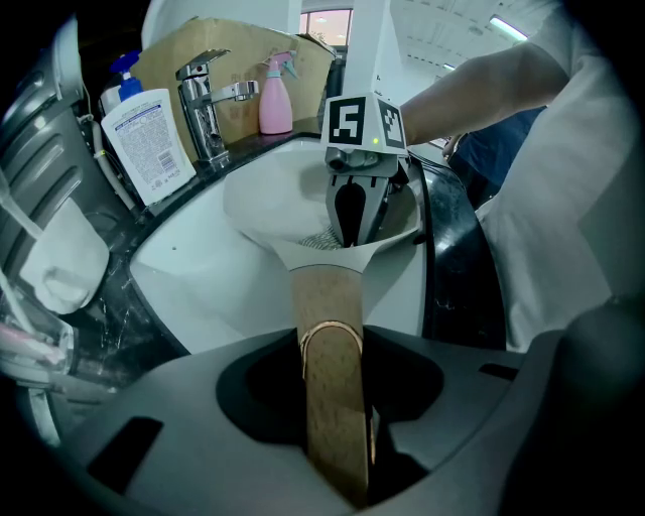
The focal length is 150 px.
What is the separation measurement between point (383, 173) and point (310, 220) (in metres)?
0.154

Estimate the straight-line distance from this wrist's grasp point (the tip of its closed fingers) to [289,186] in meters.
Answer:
0.285

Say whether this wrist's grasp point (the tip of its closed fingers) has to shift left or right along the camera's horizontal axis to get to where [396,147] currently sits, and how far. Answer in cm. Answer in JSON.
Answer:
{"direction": "right", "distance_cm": 7.2}

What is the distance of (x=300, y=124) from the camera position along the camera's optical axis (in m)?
0.392

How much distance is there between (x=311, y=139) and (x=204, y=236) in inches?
13.57

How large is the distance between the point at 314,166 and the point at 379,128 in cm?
21.2

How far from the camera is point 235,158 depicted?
0.222m

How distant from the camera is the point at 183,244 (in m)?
0.167

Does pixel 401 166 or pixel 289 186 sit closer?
pixel 401 166

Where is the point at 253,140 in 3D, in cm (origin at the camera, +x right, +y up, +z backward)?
(-16.0, 26.1, -28.2)

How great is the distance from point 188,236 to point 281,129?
1.068 feet

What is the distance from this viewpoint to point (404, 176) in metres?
0.177

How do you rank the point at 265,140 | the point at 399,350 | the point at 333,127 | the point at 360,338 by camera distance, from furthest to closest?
the point at 265,140 → the point at 333,127 → the point at 360,338 → the point at 399,350

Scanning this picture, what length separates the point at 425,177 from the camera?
0.248 metres

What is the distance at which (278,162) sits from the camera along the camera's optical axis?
0.915 ft

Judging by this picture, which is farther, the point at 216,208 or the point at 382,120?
the point at 216,208

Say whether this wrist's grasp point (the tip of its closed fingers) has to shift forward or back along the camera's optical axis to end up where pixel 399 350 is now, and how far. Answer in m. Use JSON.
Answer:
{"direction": "back", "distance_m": 0.050}

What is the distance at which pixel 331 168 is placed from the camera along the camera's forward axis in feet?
0.635

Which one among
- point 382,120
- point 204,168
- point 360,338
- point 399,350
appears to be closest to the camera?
point 399,350

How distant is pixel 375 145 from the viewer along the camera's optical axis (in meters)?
0.128

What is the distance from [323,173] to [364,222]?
0.614ft

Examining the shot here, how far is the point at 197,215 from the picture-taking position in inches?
7.20

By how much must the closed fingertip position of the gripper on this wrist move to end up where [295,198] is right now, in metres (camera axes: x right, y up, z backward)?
(-0.067, 0.173, -0.195)

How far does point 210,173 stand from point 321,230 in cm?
20.7

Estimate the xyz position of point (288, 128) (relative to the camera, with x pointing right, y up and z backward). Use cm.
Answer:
(-8.9, 32.2, -31.7)

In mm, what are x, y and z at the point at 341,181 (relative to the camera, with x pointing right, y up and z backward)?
(24, 104, -203)
